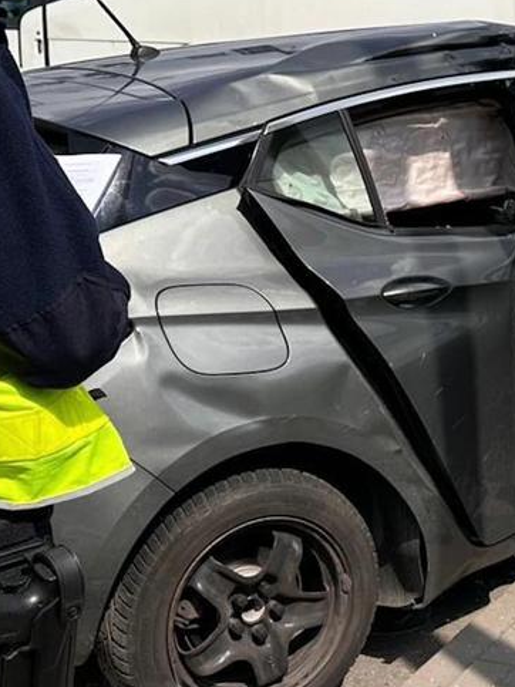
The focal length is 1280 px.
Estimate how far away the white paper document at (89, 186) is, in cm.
307.8
